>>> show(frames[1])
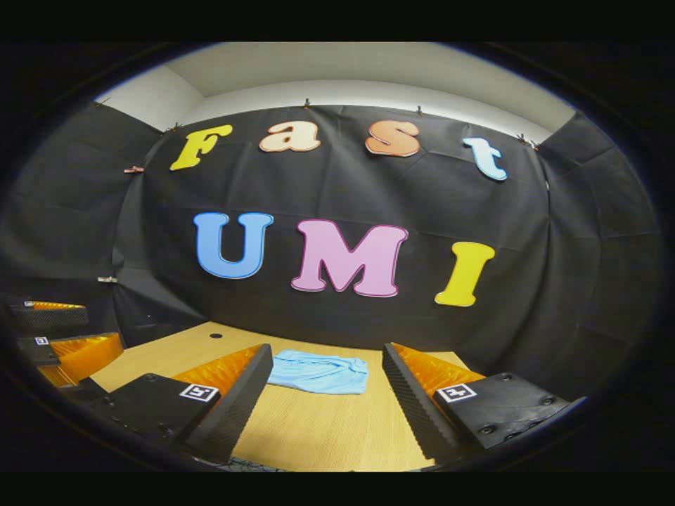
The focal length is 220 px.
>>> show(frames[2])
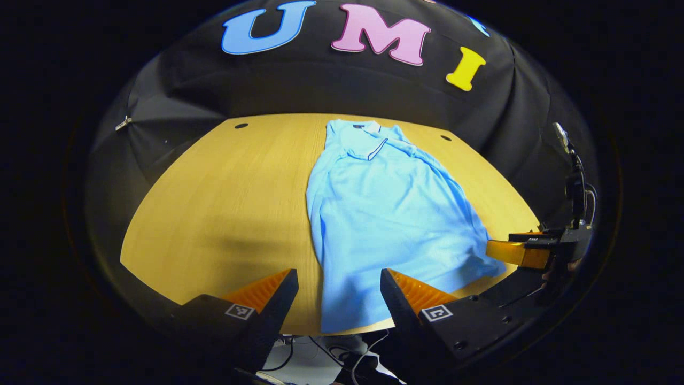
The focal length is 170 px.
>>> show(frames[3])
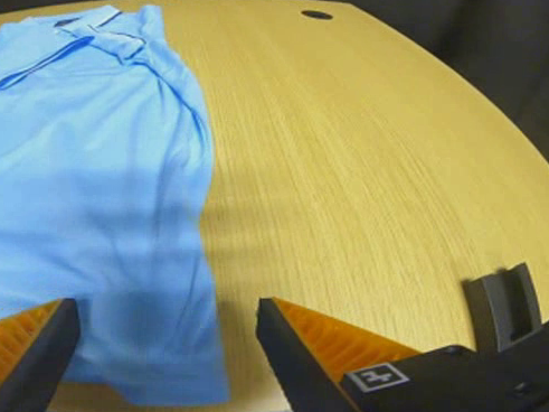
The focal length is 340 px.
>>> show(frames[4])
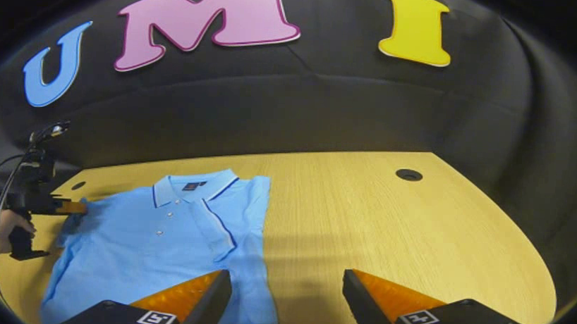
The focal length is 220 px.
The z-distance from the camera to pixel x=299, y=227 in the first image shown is 73 centimeters.
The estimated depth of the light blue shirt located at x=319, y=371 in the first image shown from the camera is 63 centimeters.
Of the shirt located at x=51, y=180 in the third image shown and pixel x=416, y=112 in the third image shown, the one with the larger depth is pixel x=416, y=112 in the third image shown.
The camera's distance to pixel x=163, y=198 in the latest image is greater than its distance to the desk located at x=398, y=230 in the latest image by 10 centimeters.
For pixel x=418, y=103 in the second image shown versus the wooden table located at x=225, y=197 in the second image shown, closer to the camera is the wooden table located at x=225, y=197 in the second image shown.
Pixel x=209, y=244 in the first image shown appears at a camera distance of 76 centimeters.
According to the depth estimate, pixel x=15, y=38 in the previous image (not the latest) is 33 centimeters from the camera.
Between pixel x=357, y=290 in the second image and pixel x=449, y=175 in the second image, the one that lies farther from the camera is pixel x=449, y=175 in the second image.
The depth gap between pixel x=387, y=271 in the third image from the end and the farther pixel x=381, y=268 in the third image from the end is 7 centimeters.
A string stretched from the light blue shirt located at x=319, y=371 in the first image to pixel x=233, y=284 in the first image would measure 52 centimeters.
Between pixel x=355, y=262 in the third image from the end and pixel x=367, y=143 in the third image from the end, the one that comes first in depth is pixel x=355, y=262 in the third image from the end.
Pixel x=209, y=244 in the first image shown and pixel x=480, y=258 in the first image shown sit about 108 centimeters from each other.
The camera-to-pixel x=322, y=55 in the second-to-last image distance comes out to 41 centimeters.
